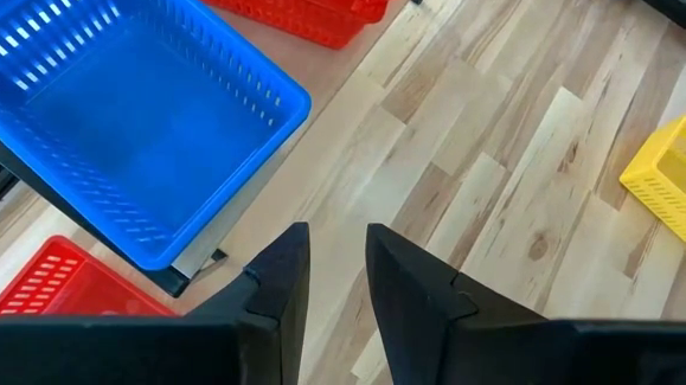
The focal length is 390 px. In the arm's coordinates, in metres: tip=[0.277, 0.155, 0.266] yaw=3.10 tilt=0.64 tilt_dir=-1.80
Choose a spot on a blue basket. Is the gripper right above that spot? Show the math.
Blue basket: pixel (117, 113)
Spot straight below the gripper: (282, 271)
Offset right in the picture ≈ -0.112 m
Offset up in the picture ≈ 0.089 m
Picture right, in the arm's axes = (cos(yaw), sin(yaw)) = (cos(3.10), sin(3.10)) = (-0.999, 0.042)
Picture up, in the arm's axes = (-sin(yaw), cos(yaw)) = (-0.042, -0.999)
Move = offset right * picture right + offset up * picture up = -0.112 * (-0.999, 0.042) + 0.089 * (-0.042, -0.999) = (0.108, -0.094) m
Goal = tip + move = (0.277, 0.155) + (0.108, -0.094) = (0.385, 0.061) m
Length of the move = sqrt(0.108^2 + (-0.094)^2) = 0.143 m
Lined up (within 0.02 m)? 0.143 >= 0.02, so no
